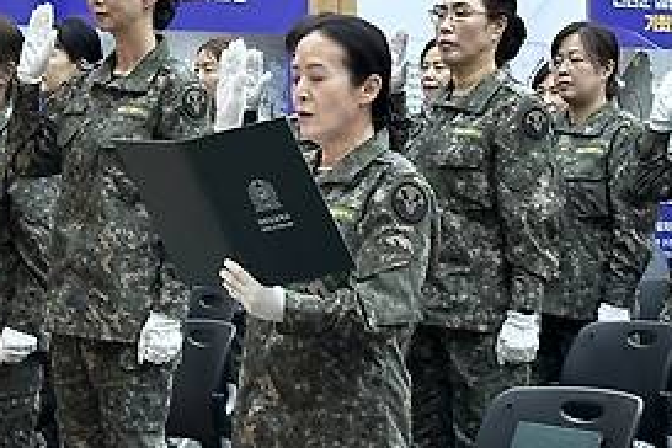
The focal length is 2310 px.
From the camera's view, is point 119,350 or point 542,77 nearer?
point 119,350

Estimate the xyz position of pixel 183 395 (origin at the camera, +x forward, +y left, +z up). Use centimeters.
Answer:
(616, 41, -46)

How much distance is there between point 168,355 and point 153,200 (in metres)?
1.17

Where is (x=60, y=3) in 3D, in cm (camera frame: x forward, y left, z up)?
(1064, 127, 102)

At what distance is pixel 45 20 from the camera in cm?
547

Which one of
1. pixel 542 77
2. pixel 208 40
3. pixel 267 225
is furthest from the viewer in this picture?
pixel 208 40

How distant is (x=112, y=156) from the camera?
540 cm

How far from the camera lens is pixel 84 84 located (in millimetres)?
5531

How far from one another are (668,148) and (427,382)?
1237 mm

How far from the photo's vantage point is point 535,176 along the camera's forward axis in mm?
6079

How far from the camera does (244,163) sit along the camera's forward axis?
3.93 meters

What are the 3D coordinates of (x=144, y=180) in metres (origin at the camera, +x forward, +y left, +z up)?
(4.16, 0.35, 0.08)

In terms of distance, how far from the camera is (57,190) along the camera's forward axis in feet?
18.9

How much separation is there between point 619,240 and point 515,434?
290 cm

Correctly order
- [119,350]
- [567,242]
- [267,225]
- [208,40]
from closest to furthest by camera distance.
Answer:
[267,225]
[119,350]
[567,242]
[208,40]

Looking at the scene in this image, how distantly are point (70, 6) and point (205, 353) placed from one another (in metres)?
4.77

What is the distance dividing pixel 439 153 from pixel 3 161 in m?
1.15

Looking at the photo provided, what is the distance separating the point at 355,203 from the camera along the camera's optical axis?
13.8 ft

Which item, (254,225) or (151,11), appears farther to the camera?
(151,11)

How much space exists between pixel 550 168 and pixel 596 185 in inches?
49.6

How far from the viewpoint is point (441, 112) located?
20.2ft

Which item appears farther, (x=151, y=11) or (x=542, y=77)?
(x=542, y=77)

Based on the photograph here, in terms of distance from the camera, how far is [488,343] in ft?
20.1
